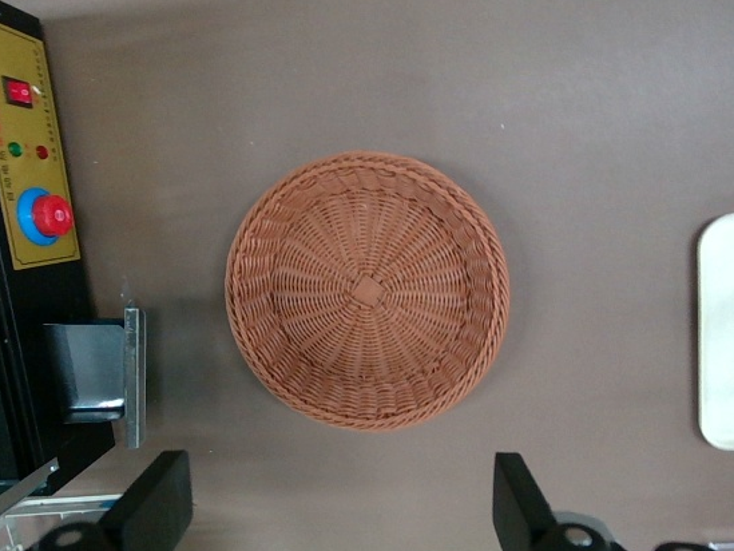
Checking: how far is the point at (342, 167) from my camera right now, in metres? 0.513
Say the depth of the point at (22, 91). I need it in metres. 0.531
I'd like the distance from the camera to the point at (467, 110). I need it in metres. 0.540
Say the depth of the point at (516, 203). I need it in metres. 0.551
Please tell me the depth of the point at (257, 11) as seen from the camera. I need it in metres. 0.548
